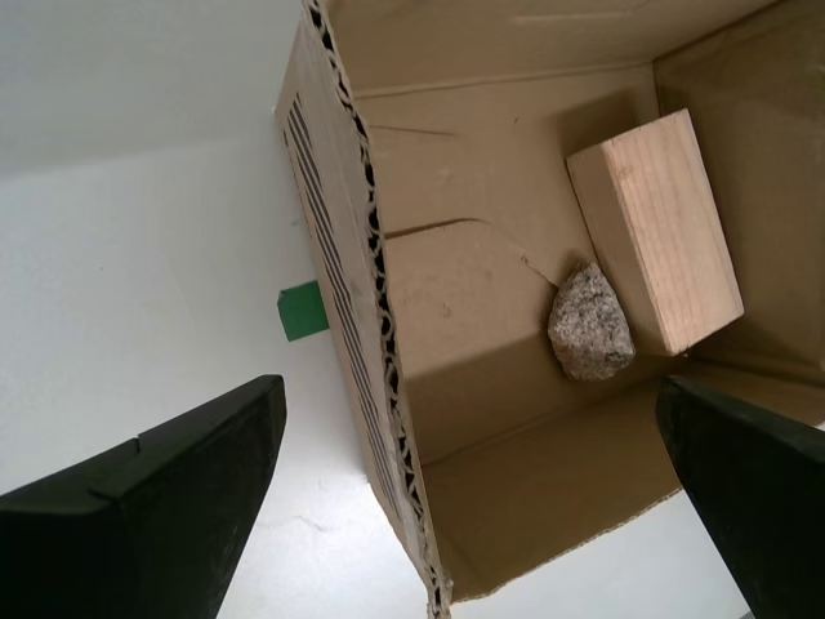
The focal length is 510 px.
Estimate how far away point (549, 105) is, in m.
0.29
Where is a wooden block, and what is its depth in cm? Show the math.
Position in the image: (642, 187)
Edge pixels: (625, 133), (695, 342)
Size in the image = √((695 - 625)² + (342 - 133)²) = 220 px
Physical size ≈ 12.3 cm
Depth = focal length · physical size / size in the image = 510 · 12.3 / 220 = 28.5 cm
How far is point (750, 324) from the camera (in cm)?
29.7
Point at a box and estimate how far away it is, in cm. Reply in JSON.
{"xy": [433, 119], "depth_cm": 26.3}
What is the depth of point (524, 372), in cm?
29.5
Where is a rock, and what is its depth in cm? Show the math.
Position in the image: (588, 329)
Edge pixels: (567, 279), (607, 378)
Size in the image = √((607 - 567)² + (378 - 279)²) = 107 px
Physical size ≈ 6.1 cm
Depth = focal length · physical size / size in the image = 510 · 6.1 / 107 = 29.1 cm
